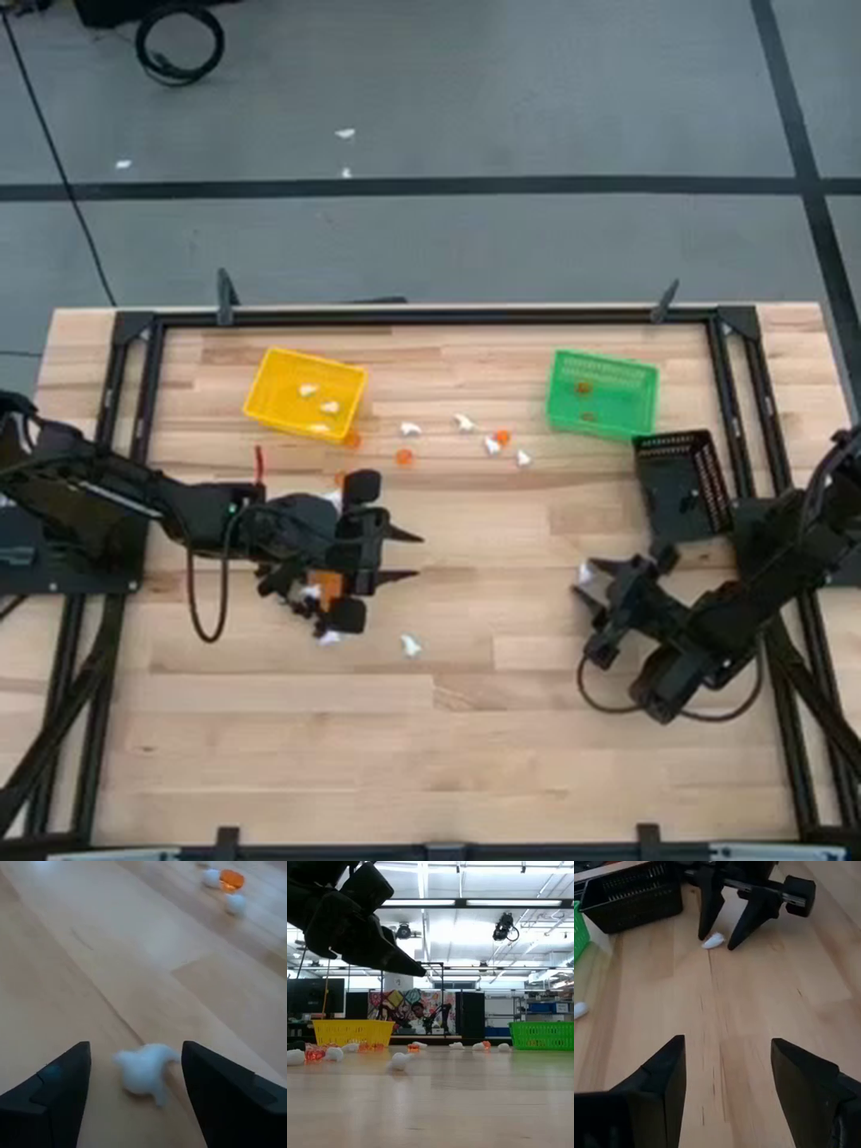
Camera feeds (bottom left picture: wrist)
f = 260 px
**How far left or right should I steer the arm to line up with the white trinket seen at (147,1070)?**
3 mm to the right.

